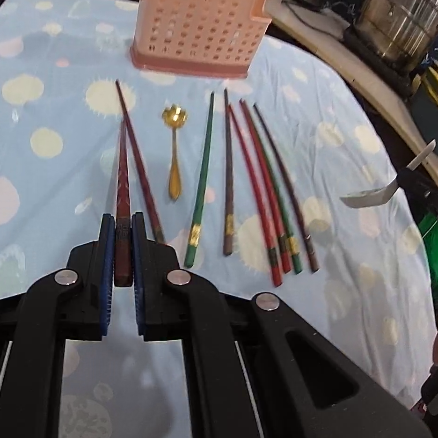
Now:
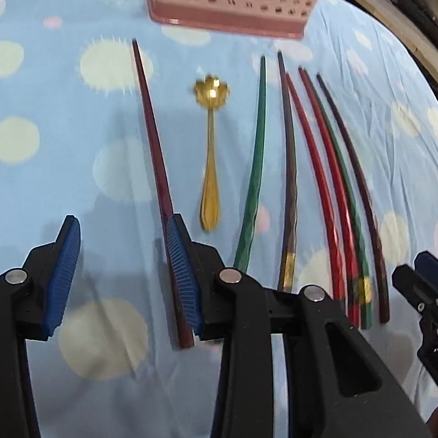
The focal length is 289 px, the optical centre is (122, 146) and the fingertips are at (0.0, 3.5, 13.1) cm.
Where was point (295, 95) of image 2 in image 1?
[235, 119]
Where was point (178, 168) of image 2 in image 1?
[152, 164]
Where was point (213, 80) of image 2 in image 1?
[176, 108]
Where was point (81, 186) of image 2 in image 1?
[92, 174]
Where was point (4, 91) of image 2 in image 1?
[32, 110]
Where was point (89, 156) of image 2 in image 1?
[96, 156]
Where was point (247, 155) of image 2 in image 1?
[199, 156]
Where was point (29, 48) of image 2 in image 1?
[47, 82]
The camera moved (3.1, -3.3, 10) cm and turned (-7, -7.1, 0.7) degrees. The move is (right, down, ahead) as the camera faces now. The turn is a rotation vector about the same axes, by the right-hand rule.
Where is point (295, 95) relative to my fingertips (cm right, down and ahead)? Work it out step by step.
In image 1: (235, 119)
Lens distortion: too large to triangulate
Depth by eye ~ 21.9 cm
Right of the camera ~ 15.3 cm
Down from the camera ~ -4.5 cm
Offset = (right, down, depth) - fingertips = (15.3, -4.5, 21.9) - (0.0, 3.5, 13.1) = (15.3, -8.0, 8.8) cm
Is that point where the fingertips would close? no
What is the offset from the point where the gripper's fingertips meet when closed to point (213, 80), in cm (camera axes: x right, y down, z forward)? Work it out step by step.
In image 1: (176, 108)
Lens distortion: too large to triangulate
Depth by eye ~ 20.9 cm
Right of the camera ~ 6.9 cm
Down from the camera ~ -5.1 cm
Offset = (right, down, depth) - fingertips = (6.9, -5.1, 20.9) - (0.0, 3.5, 13.1) = (6.9, -8.6, 7.8) cm
Is that point where the fingertips would close? no
